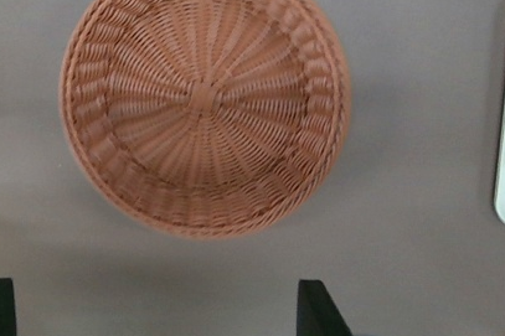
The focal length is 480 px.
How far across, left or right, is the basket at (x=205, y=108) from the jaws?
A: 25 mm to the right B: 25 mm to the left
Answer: A
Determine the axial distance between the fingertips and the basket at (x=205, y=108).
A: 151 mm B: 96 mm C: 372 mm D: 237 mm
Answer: C
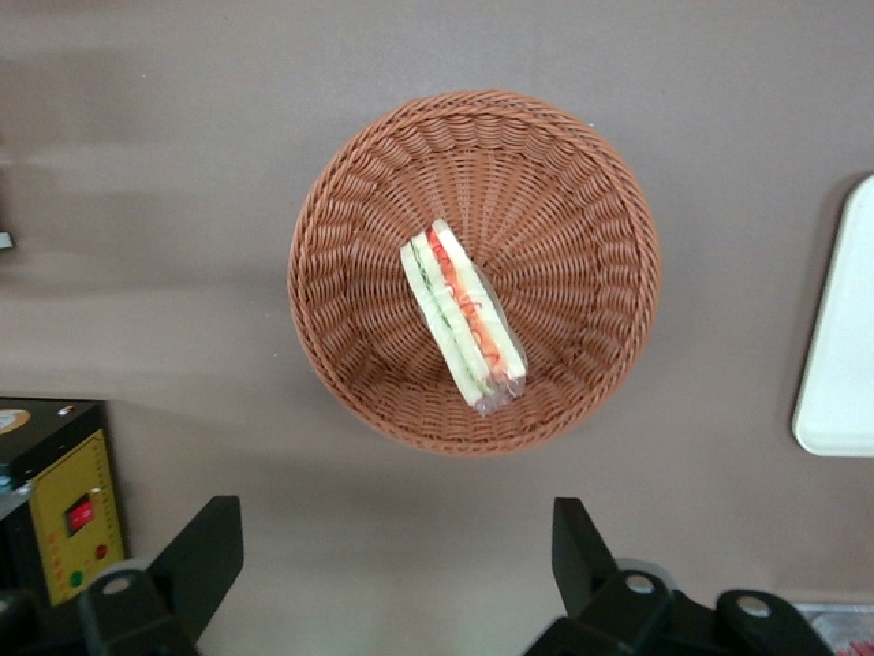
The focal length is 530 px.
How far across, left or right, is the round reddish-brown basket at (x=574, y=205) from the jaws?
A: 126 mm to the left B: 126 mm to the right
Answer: B
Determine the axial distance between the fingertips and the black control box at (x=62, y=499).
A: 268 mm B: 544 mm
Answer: A
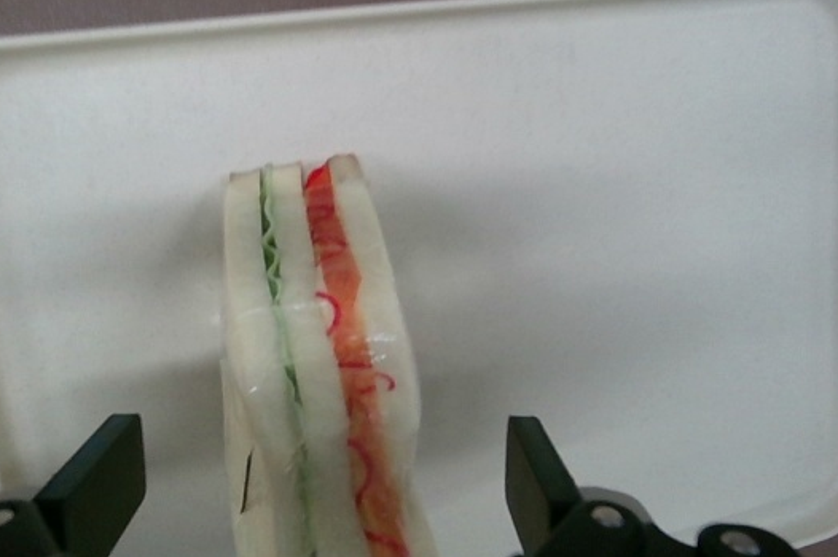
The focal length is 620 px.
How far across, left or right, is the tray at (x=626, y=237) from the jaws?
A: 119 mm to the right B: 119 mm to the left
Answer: A
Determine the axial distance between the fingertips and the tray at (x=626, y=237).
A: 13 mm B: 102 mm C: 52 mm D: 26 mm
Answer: B
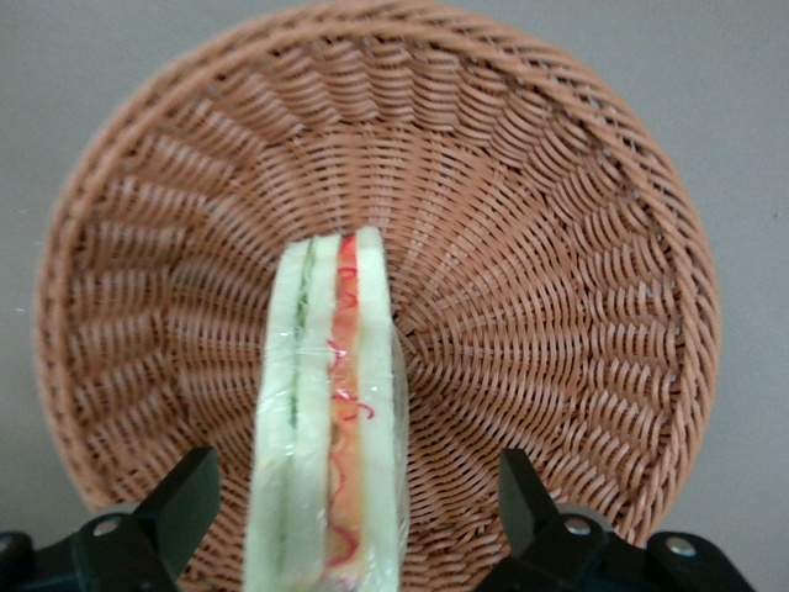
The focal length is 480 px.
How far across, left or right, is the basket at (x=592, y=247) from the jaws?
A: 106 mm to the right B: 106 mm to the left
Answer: A
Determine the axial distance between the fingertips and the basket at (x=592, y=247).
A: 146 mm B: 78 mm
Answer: B
